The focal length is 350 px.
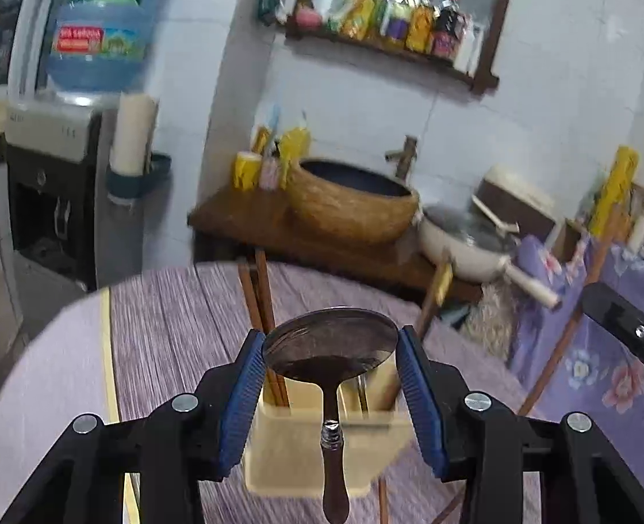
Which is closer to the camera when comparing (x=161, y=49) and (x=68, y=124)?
(x=68, y=124)

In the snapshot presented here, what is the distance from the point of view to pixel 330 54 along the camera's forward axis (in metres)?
1.04

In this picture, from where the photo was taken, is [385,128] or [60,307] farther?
[385,128]

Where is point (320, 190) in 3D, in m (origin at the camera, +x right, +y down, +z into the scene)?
(-0.004, -0.171, 0.833)

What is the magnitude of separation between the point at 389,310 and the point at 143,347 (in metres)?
0.45

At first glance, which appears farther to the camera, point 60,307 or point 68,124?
point 60,307

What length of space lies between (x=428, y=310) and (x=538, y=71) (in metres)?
1.20

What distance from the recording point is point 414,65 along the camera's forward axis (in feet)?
3.37

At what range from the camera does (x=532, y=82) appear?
0.99 meters

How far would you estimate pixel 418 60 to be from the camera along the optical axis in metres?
0.95

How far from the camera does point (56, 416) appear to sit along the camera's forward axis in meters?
0.28

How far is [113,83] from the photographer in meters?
0.63

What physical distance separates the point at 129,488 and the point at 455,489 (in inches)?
14.09

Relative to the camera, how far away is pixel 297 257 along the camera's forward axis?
2.818ft

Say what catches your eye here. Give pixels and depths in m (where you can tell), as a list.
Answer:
- woven basin [353,204]: 0.821 m
- metal spoon [333,360]: 0.113 m
- round table [192,319]: 0.500 m
- water dispenser [60,181]
- cream utensil holder [307,452]: 0.256 m
- lidded pot [468,245]: 0.803 m

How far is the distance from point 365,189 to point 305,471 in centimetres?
92.6

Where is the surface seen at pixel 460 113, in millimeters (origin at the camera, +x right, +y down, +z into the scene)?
(481, -512, 1079)

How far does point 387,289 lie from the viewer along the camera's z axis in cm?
90.1
